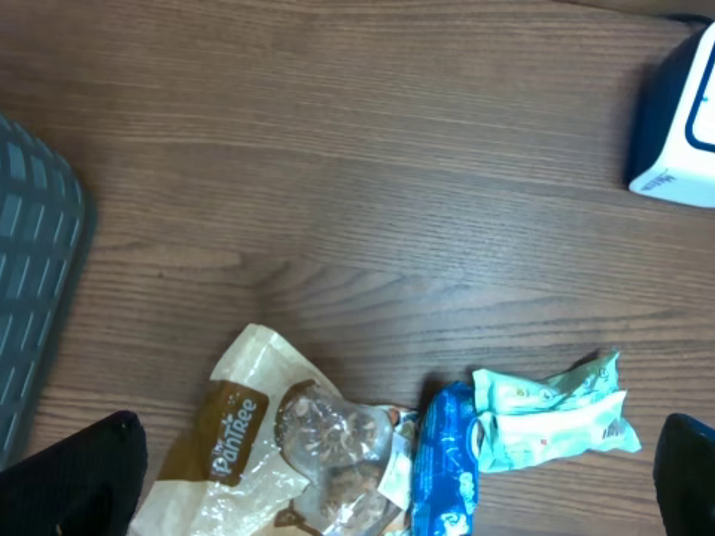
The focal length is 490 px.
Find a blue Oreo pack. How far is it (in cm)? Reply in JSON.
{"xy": [446, 460], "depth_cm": 35.0}
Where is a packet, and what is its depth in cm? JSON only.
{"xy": [288, 466], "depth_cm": 34.9}
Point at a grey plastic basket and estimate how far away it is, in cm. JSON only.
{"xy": [2, 203], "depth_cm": 26.8}
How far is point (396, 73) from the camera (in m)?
0.409
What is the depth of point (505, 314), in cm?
40.2
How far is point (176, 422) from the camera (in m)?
0.384
